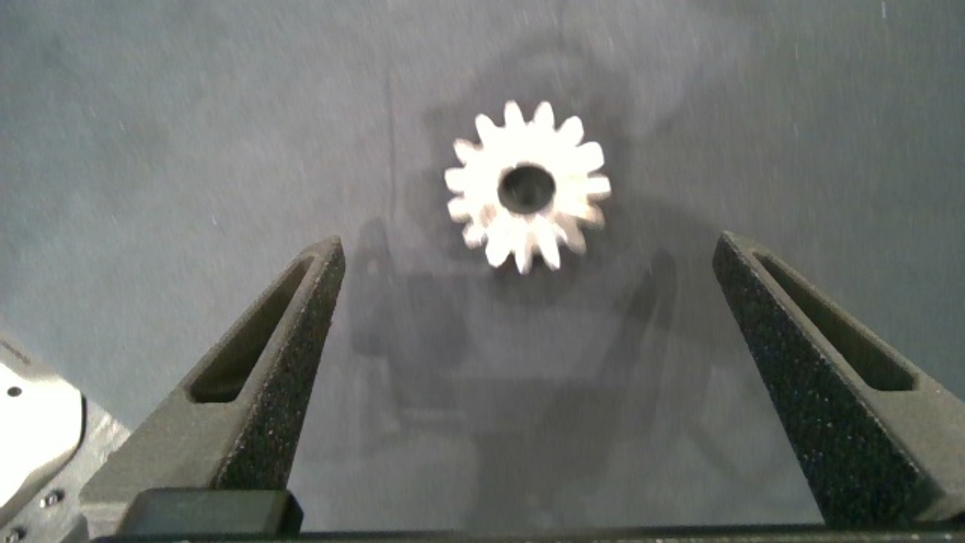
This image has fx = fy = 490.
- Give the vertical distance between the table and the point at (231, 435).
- approximately 95 mm
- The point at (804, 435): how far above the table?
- approximately 68 mm
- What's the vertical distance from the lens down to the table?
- approximately 151 mm
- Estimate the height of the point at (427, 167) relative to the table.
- approximately 0 mm
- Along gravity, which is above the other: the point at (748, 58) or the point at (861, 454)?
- the point at (861, 454)
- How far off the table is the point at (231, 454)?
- approximately 98 mm
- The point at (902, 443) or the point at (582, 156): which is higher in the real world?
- the point at (902, 443)
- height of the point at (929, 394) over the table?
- approximately 76 mm
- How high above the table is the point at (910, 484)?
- approximately 90 mm
